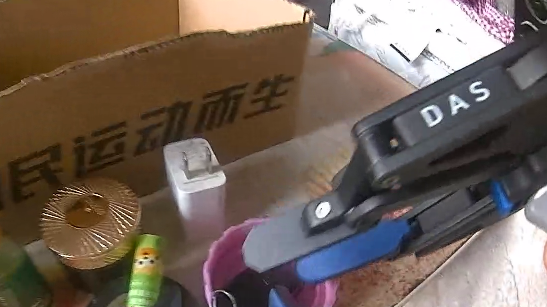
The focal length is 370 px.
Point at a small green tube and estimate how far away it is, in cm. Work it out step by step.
Position in the image: (145, 277)
Edges: (131, 270), (162, 275)
Apparent size = sqrt((162 - 131)**2 + (275 - 270)**2) = 31 px
True size ~ 1.7 cm
Depth = focal length * true size / apparent size = 370 * 1.7 / 31 = 20.3 cm
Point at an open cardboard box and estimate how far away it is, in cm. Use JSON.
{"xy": [70, 75], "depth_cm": 17.3}
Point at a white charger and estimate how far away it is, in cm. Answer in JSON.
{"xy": [194, 185], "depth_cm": 21.2}
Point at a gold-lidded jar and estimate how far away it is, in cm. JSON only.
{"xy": [91, 215], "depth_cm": 19.9}
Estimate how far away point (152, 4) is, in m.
0.376
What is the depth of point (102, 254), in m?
0.189
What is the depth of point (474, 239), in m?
0.255
